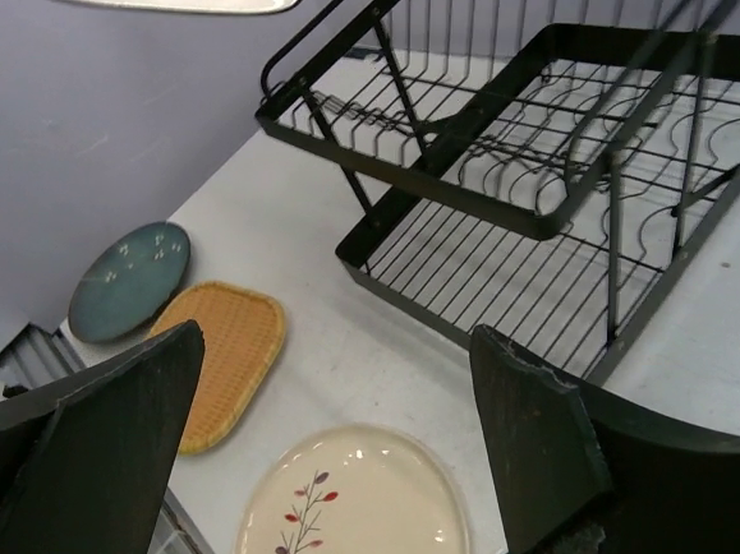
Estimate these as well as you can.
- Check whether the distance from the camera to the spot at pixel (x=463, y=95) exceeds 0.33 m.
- Yep
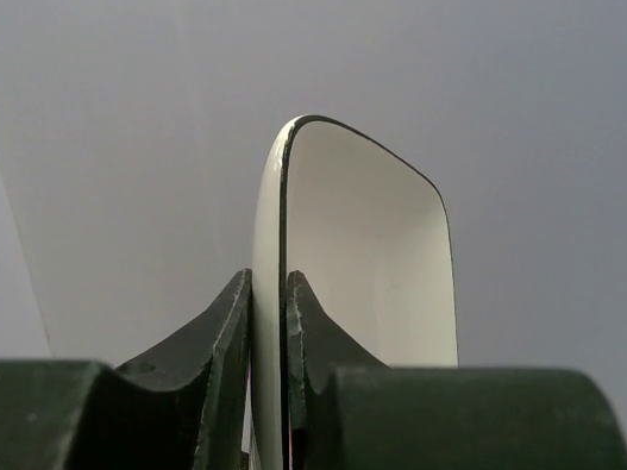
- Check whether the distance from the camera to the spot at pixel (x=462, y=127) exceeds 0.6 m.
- Nope
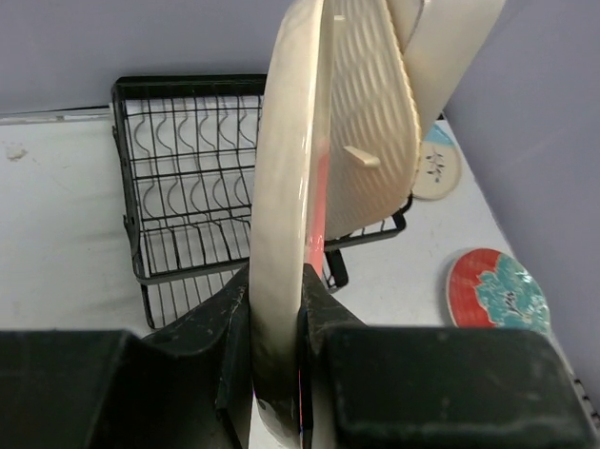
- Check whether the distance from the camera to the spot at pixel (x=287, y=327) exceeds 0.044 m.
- Yep
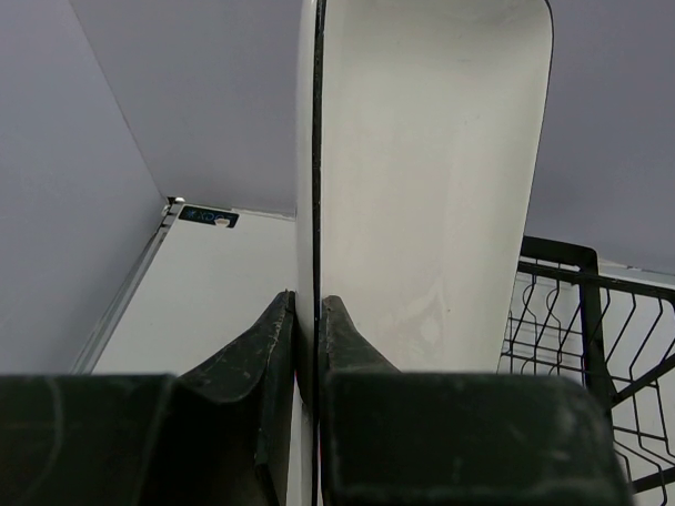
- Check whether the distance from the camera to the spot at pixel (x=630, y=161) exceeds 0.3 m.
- Yep
